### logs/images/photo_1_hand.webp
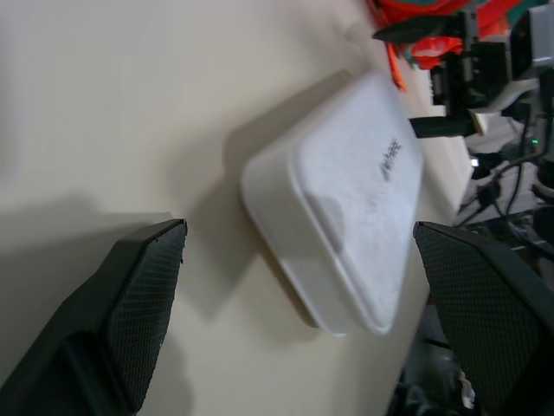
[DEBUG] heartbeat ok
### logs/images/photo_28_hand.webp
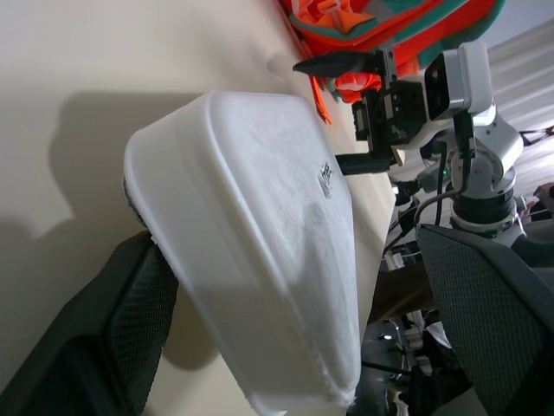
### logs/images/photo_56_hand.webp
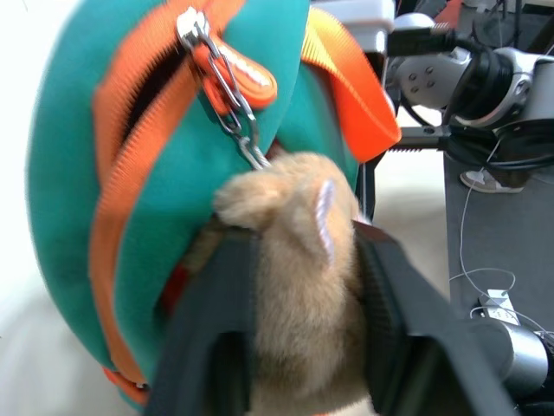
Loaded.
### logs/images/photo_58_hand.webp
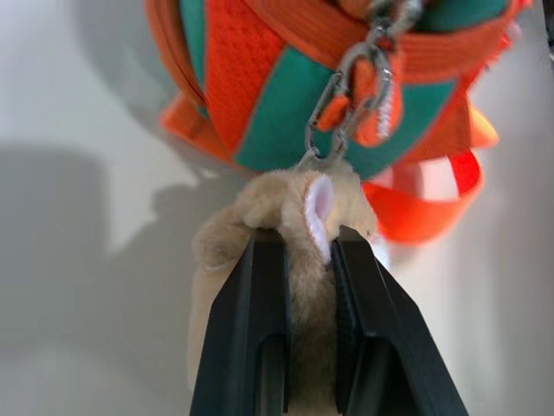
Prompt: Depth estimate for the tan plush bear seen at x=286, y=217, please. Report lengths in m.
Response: I'd estimate 0.074 meters.

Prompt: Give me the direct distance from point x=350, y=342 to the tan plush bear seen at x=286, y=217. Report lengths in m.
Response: Around 0.028 meters, point to point.

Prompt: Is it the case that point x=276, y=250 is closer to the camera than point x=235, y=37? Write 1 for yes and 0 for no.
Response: 1

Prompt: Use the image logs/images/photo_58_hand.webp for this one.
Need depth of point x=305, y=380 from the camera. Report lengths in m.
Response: Point x=305, y=380 sits about 0.067 meters away.

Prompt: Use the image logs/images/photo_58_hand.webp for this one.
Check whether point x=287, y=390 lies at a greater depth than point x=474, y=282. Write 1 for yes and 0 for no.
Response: 0

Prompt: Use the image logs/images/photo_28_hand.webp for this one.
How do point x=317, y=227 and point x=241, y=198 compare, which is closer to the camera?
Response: Point x=241, y=198 is nearer the lens.

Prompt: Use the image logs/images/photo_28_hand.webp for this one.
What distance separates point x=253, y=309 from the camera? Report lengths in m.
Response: I'd say 0.075 meters.

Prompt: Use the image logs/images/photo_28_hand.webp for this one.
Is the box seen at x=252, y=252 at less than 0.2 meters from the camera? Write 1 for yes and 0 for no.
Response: 1

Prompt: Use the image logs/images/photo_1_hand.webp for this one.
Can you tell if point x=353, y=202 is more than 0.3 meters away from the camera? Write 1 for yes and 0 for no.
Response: 0

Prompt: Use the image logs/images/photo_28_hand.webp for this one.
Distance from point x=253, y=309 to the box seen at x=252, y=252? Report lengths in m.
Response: Approximately 0.013 meters.

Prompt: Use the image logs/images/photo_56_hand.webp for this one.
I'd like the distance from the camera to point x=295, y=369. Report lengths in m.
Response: It's 0.072 meters away.

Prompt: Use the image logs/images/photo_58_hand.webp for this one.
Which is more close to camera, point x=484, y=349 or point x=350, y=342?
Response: Point x=350, y=342 is closer.

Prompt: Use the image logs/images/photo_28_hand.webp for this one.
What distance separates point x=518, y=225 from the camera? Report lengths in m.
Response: Approximately 0.374 meters.

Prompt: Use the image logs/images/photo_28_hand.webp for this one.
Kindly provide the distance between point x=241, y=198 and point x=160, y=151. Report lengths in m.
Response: ~0.020 meters

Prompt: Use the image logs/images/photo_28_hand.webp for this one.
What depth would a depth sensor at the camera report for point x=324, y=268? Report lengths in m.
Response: I'd estimate 0.090 meters.

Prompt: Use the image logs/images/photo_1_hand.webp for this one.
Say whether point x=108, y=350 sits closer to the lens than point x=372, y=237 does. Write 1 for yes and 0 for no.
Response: 1

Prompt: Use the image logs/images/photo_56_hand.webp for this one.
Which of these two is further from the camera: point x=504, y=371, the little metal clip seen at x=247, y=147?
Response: The more distant is point x=504, y=371.

